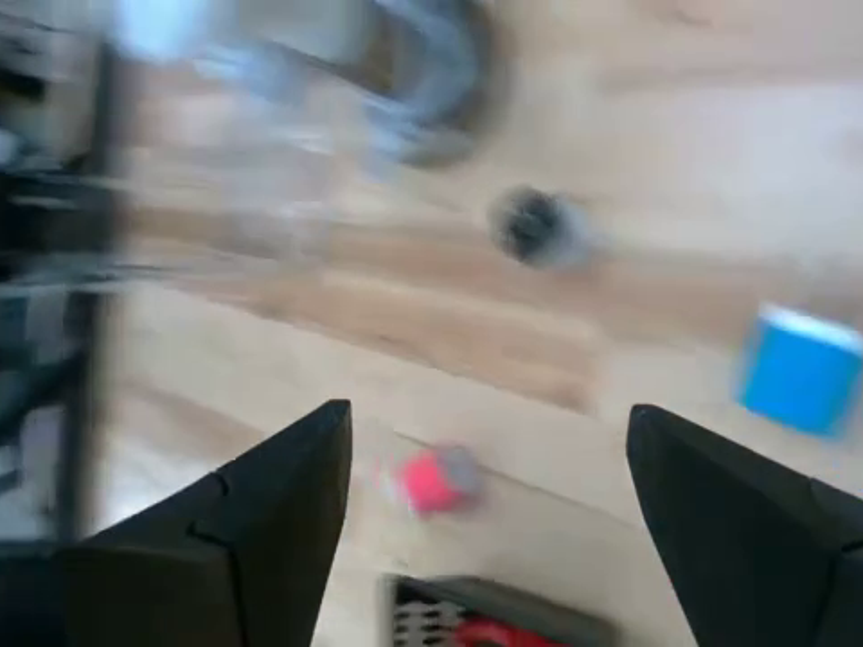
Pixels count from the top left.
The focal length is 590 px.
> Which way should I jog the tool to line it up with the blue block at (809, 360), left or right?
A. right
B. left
A
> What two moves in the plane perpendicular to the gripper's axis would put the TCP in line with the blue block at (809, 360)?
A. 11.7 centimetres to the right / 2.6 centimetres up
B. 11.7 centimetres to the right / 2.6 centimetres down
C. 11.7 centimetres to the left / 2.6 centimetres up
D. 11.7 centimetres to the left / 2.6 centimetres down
B
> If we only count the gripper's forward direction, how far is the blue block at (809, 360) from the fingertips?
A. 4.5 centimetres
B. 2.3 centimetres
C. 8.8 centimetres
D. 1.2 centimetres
C
